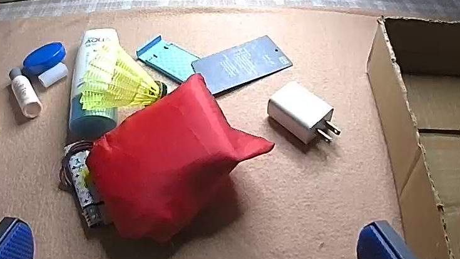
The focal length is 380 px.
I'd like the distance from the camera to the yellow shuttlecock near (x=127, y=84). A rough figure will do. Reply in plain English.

The estimated depth of the yellow shuttlecock near (x=127, y=84) from the camera is 31 cm.

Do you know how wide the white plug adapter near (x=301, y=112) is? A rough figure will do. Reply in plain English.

The breadth of the white plug adapter near (x=301, y=112) is about 4 cm.

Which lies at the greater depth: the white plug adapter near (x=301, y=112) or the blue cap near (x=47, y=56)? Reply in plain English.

Between the white plug adapter near (x=301, y=112) and the blue cap near (x=47, y=56), the more distant from the lens is the blue cap.

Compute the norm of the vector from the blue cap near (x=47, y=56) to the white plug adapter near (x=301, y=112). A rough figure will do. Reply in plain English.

The vector from the blue cap near (x=47, y=56) to the white plug adapter near (x=301, y=112) has a length of 26 cm.

